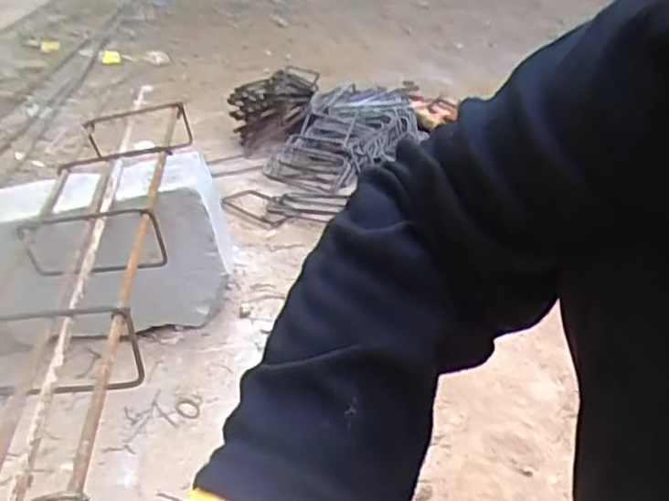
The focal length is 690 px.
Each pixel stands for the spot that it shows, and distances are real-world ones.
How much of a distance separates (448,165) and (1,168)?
128.4 cm

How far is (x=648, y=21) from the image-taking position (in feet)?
0.69

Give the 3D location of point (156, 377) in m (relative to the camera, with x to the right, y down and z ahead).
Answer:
(-0.203, 0.145, 0.792)

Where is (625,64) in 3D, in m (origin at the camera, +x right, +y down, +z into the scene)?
(0.091, -0.058, 0.216)

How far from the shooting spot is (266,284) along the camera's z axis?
0.93 m

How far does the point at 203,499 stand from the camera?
0.27m

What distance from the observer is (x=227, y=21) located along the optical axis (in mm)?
2220

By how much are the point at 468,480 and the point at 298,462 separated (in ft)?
1.26

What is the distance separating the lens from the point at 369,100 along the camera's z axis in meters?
1.27

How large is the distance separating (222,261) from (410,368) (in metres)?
0.54

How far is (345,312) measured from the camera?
29.2 centimetres

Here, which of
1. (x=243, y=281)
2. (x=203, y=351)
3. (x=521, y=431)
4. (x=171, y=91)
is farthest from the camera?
(x=171, y=91)

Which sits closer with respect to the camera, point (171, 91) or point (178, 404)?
point (178, 404)

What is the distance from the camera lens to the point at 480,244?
276 millimetres

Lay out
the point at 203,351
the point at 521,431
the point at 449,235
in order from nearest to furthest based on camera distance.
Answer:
the point at 449,235 < the point at 521,431 < the point at 203,351

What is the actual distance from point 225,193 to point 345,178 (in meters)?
0.20

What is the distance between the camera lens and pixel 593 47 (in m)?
0.23

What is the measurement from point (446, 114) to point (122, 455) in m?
0.91

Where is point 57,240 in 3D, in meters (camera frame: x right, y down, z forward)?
(-0.287, -0.010, 0.715)

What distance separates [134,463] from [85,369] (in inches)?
7.19

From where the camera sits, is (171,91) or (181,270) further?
(171,91)

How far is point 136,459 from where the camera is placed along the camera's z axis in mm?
676
